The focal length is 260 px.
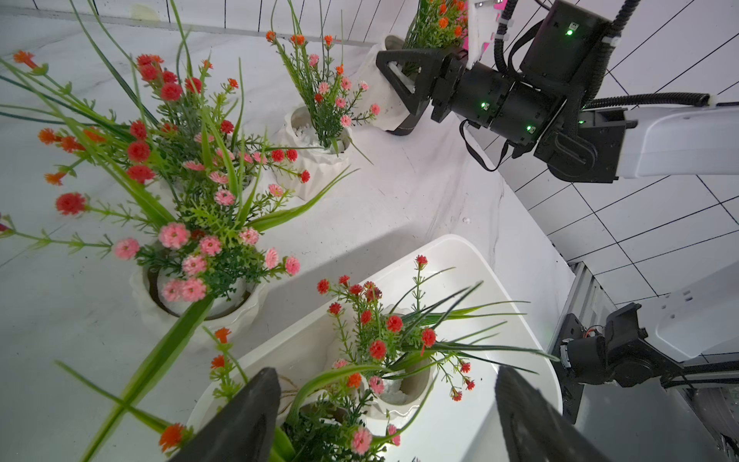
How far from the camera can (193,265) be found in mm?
128

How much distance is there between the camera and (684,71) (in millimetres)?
445

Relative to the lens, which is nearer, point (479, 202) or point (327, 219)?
point (327, 219)

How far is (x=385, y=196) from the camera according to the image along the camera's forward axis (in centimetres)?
42.3

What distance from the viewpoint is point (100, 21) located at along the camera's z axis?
30.9 cm

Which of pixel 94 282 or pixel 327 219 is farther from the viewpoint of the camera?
pixel 327 219

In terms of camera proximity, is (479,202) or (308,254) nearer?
(308,254)

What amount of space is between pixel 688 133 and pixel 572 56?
12.4cm

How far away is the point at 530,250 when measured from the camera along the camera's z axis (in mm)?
571

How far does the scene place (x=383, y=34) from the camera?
64.8 centimetres

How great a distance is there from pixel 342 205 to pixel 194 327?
245mm

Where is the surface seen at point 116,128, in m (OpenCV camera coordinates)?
(-0.138, -0.051, 0.135)

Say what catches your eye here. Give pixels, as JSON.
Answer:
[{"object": "pot", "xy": [373, 95]}]

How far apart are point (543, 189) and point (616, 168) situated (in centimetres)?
41.8

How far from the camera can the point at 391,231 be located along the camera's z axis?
398 mm

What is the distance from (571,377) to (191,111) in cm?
59.7

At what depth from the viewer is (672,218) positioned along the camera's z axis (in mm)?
517

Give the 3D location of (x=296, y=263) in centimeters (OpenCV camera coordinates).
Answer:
(-5.0, 1.8, 15.4)
